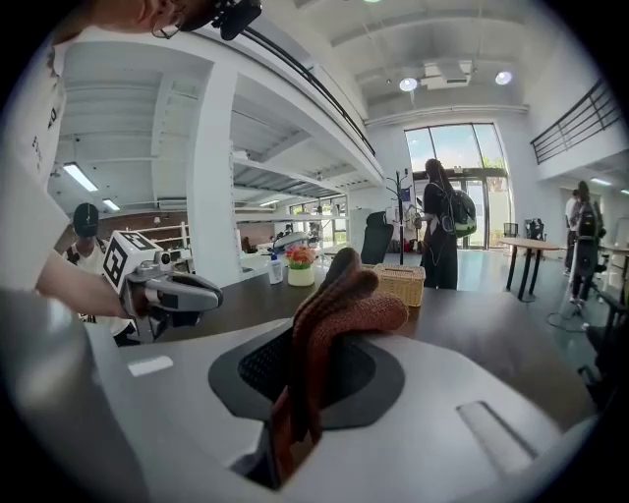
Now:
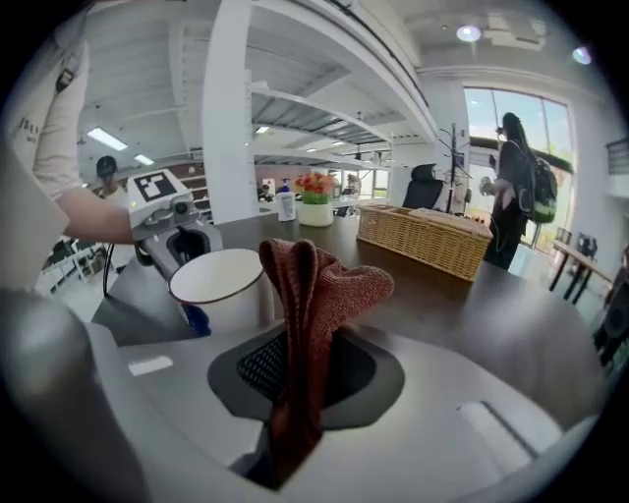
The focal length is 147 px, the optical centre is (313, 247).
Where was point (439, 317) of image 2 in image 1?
[398, 332]
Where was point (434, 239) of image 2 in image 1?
[389, 287]
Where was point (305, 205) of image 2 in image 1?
[292, 270]
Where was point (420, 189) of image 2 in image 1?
[375, 232]
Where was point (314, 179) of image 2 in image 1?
[300, 251]
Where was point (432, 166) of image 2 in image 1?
[383, 213]
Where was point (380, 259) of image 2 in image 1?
hidden
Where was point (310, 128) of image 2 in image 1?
[277, 188]
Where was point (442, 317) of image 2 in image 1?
[399, 331]
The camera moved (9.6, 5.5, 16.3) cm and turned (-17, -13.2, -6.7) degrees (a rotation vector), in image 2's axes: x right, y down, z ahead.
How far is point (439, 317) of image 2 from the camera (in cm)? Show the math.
Match in image 1: (398, 332)
Lens distortion: too large to triangulate
Depth ≈ 15.8 cm
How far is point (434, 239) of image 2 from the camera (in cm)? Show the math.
Match in image 1: (389, 287)
Lens distortion: too large to triangulate
Depth ≈ 26.0 cm
